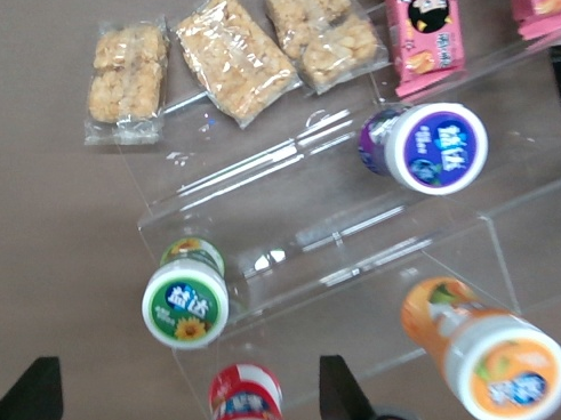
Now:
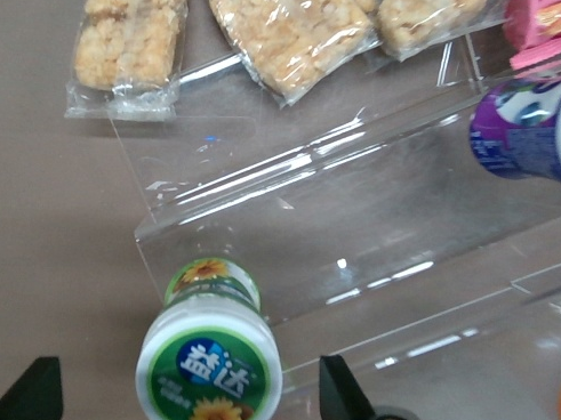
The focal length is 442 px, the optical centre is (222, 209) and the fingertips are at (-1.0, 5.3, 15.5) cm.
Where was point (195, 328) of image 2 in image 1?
[175, 277]
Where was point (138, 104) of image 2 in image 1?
[136, 132]
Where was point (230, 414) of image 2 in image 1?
[198, 327]
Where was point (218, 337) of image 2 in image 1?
[189, 282]
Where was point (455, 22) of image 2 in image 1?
[354, 66]
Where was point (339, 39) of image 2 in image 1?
[273, 81]
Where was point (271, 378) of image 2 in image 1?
[220, 305]
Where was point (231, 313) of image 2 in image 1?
[197, 268]
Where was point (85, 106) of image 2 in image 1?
[98, 135]
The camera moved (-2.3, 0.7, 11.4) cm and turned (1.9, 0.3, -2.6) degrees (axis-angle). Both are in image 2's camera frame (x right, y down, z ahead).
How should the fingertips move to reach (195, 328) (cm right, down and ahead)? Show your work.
In image 1: (175, 277)
Lens distortion: small
With the camera's turn undone = (175, 277) rotated by (-1.9, -0.3, 2.6) degrees = (169, 290)
Disparity in y = 290 - 328 = -38 px
Pixels from centre = 290 - 209 = 81 px
Depth = (focal length * move down - pixels from centre * move ahead) / disparity = (442 * 0.7 - 81 * 11.4) / (-38) = (309.4 - 923.4) / (-38) = -614 / (-38) = 16.2 cm
Right of the camera = (x - centre x) * depth / focal length = (195 - 222) * 16.2 / 442 = -1.0 cm
Down from the camera = (y - centre y) * depth / focal length = (328 - 209) * 16.2 / 442 = 4.4 cm
Offset = (right, down, depth) - fingertips = (-1.0, 4.4, 16.2) - (-1.0, 5.3, 15.5) = (0.0, -0.9, 0.7) cm
Between the fingers? maybe
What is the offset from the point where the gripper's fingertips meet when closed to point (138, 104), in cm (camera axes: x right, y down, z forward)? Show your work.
In image 1: (136, 132)
Lens distortion: small
With the camera's turn undone = (136, 132) rotated by (-1.9, -0.3, 2.6) degrees = (137, 143)
Disparity in y = 143 - 104 = 39 px
Pixels from centre = 143 - 209 = -66 px
Depth = (focal length * move down - pixels from centre * move ahead) / disparity = (442 * 0.7 - (-66) * 11.4) / 39 = (309.4 - (-752.4)) / 39 = 1061.8 / 39 = 27.2 cm
Right of the camera = (x - centre x) * depth / focal length = (138 - 222) * 27.2 / 442 = -5.2 cm
Down from the camera = (y - centre y) * depth / focal length = (104 - 209) * 27.2 / 442 = -6.5 cm
Offset = (right, down, depth) - fingertips = (-5.2, -6.5, 27.2) - (-1.0, 5.3, 15.5) = (-4.2, -11.8, 11.7) cm
Between the fingers? no
